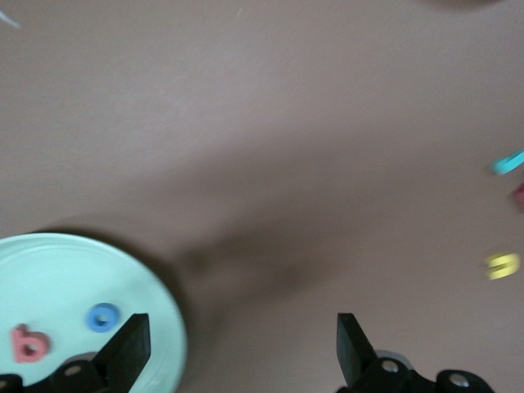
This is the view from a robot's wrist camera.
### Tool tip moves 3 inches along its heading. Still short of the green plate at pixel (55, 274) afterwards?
yes

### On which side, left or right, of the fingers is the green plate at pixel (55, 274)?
left

